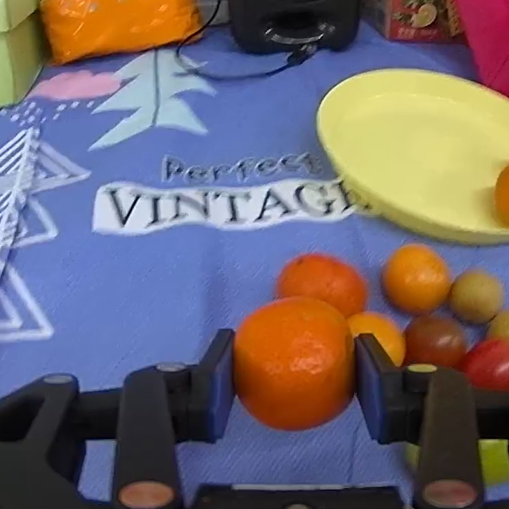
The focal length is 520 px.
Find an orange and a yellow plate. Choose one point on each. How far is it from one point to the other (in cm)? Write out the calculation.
Orange: pixel (294, 348), depth ≈ 13.0 cm
Yellow plate: pixel (424, 144), depth ≈ 35.8 cm
Difference in the image plane ≈ 12.7 cm
Depth difference = 35.8 - 13.0 = 22.8 cm
Total distance = sqrt(difference in the image plane^2 + depth difference^2) = sqrt(12.7^2 + 22.8^2) = 26.1 cm
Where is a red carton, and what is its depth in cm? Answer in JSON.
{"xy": [409, 3], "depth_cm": 46.4}
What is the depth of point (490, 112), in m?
0.39
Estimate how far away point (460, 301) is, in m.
0.24
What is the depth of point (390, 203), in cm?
28.3
